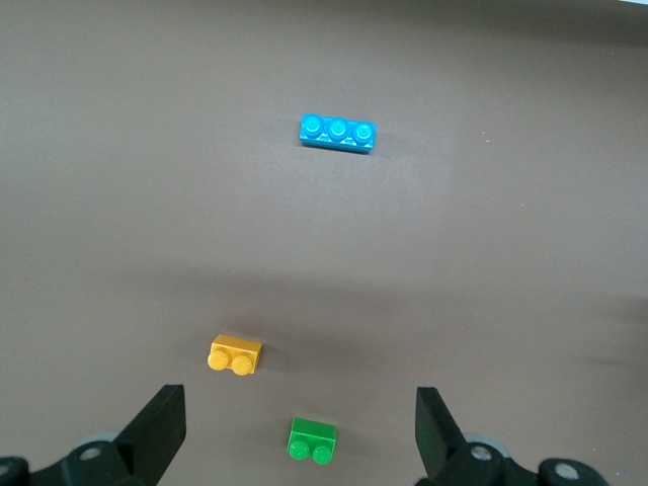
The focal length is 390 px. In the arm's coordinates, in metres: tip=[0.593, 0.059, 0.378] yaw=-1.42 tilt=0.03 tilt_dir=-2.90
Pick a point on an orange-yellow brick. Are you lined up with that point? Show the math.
Orange-yellow brick: pixel (235, 355)
Where the gripper would land: (319, 260)
Error right in the picture ≈ -0.112 m
Error up in the picture ≈ -0.119 m
Picture right, in the arm's axes = (cos(yaw), sin(yaw)) = (cos(-1.42), sin(-1.42)) = (0.150, -0.989)
Picture up, in the arm's axes = (-sin(yaw), cos(yaw)) = (0.989, 0.150)
Move = error right × picture right + error up × picture up = -0.112 × (0.150, -0.989) + (-0.119) × (0.989, 0.150) = (-0.134, 0.093) m
Goal = tip + move = (0.593, 0.059) + (-0.134, 0.093) = (0.459, 0.152) m
Length of the move = √((-0.134)² + 0.093²) = 0.163 m
Lined up (within 0.02 m)? 0.163 ≥ 0.02, so no
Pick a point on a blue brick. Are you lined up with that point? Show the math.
Blue brick: pixel (336, 132)
Where the gripper would land: (319, 260)
Error right in the picture ≈ 0.025 m
Error up in the picture ≈ 0.166 m
Picture right, in the arm's axes = (cos(yaw), sin(yaw)) = (cos(-1.42), sin(-1.42)) = (0.150, -0.989)
Picture up, in the arm's axes = (-sin(yaw), cos(yaw)) = (0.989, 0.150)
Move = error right × picture right + error up × picture up = 0.025 × (0.150, -0.989) + 0.166 × (0.989, 0.150) = (0.168, 0.000) m
Goal = tip + move = (0.593, 0.059) + (0.168, 0.000) = (0.761, 0.059) m
Length of the move = √(0.168² + 0.000²) = 0.168 m
Lined up (within 0.02 m)? 0.168 ≥ 0.02, so no
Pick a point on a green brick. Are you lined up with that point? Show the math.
Green brick: pixel (313, 441)
Where the gripper would land: (319, 260)
Error right in the picture ≈ -0.011 m
Error up in the picture ≈ -0.241 m
Picture right, in the arm's axes = (cos(yaw), sin(yaw)) = (cos(-1.42), sin(-1.42)) = (0.150, -0.989)
Picture up, in the arm's axes = (-sin(yaw), cos(yaw)) = (0.989, 0.150)
Move = error right × picture right + error up × picture up = -0.011 × (0.150, -0.989) + (-0.241) × (0.989, 0.150) = (-0.240, -0.025) m
Goal = tip + move = (0.593, 0.059) + (-0.240, -0.025) = (0.353, 0.034) m
Length of the move = √((-0.240)² + (-0.025)²) = 0.241 m
Lined up (within 0.02 m)? 0.241 ≥ 0.02, so no
